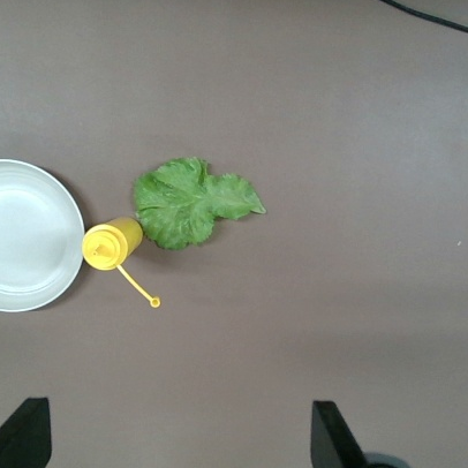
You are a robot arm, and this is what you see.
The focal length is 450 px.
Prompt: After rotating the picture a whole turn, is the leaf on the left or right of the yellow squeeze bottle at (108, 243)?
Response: right

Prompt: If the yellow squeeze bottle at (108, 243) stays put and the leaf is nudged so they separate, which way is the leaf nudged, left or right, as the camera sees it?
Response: right

